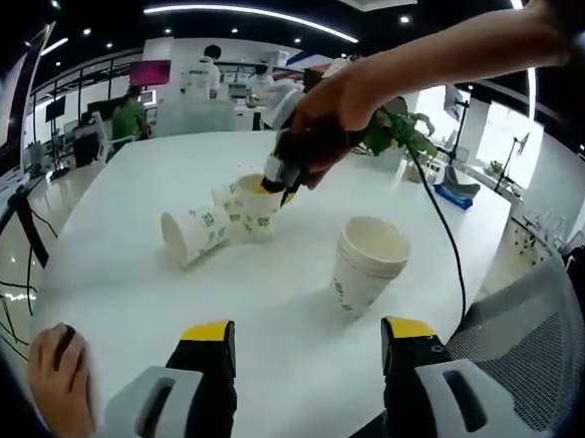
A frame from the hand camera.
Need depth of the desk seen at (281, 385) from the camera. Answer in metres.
0.151 m

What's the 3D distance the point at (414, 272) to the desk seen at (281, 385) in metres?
0.270 m

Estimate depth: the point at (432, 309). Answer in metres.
0.236 m

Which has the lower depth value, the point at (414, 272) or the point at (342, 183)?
The point at (414, 272)

